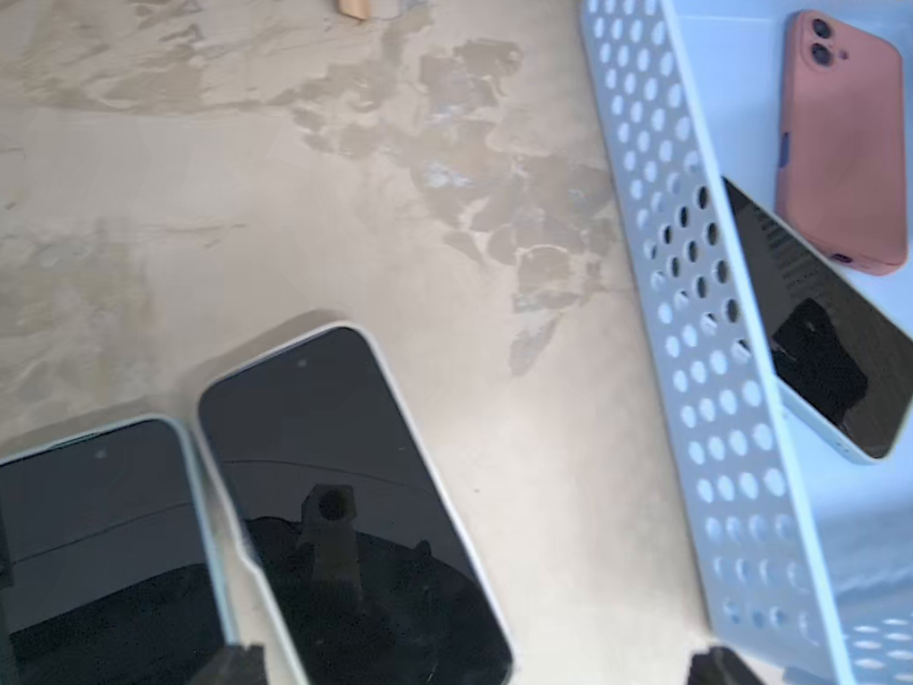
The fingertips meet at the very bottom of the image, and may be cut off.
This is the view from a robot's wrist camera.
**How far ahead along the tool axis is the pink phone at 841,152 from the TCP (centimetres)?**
27

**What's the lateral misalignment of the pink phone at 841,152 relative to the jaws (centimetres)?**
right: 19

